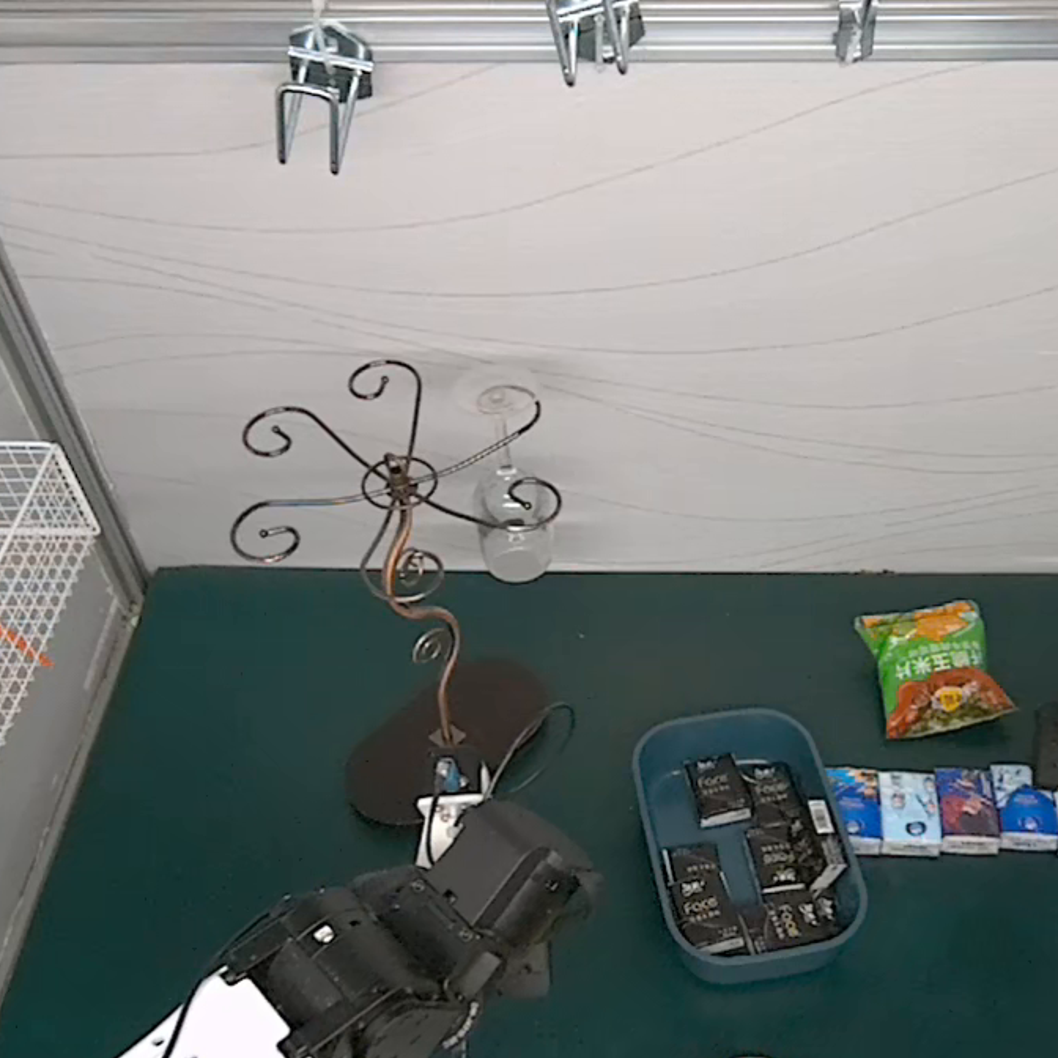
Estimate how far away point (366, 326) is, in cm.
103.8
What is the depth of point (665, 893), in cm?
92.2
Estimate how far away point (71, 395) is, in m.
1.082
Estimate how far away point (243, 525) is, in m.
0.815
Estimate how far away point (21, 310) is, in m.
0.996
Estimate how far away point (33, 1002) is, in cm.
93.3
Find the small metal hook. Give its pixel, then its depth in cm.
(852, 32), 79.4 cm
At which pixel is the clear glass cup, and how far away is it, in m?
(515, 547), 1.014 m
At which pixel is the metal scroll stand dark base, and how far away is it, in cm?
(476, 726), 108.9 cm
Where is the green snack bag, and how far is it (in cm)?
(932, 665), 110.3 cm
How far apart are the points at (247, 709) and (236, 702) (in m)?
0.019
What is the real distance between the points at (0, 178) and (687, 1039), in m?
0.888
